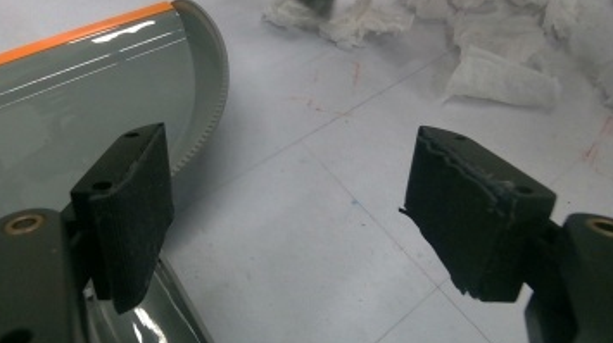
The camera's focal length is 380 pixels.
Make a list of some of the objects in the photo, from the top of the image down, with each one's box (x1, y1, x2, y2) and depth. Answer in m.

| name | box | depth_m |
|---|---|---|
| crumpled white tissue | [451, 10, 547, 64] | 0.233 |
| crumpled white tissue | [446, 47, 561, 107] | 0.213 |

